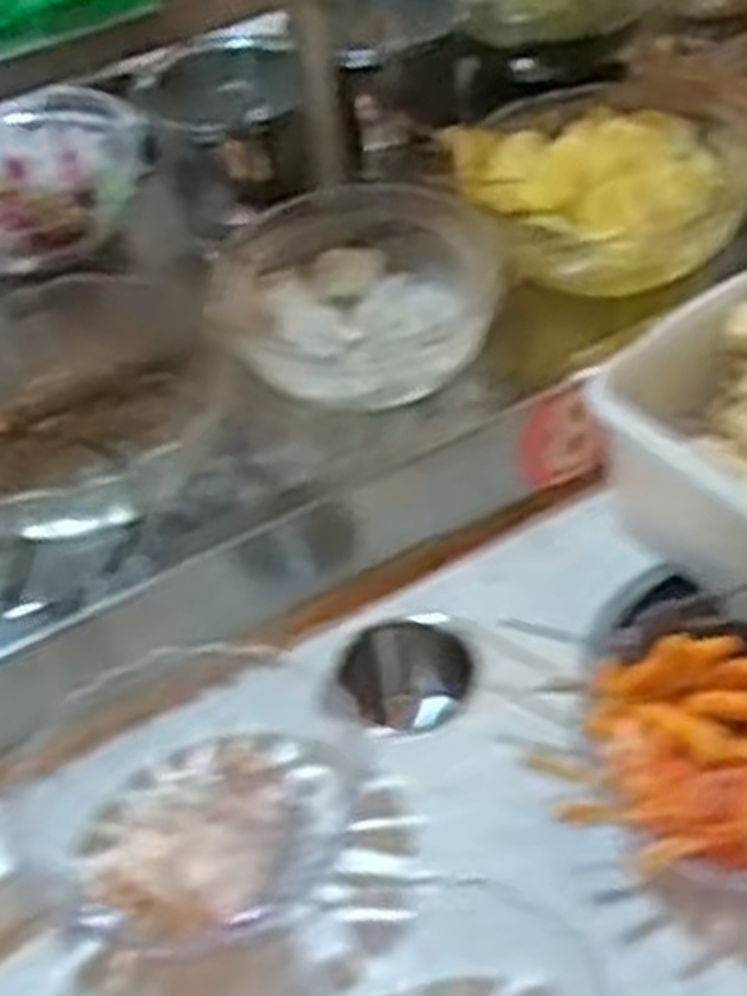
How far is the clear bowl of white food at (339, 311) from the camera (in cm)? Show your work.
Edge pixels: (207, 294), (505, 294)
Physical size ~ 21.1 cm
Size in the image = 505 - 207 = 298 px
Focal length ~ 1410 px
Depth = focal length * physical size / size in the image = 1410 * 21.1 / 298 = 99.8 cm
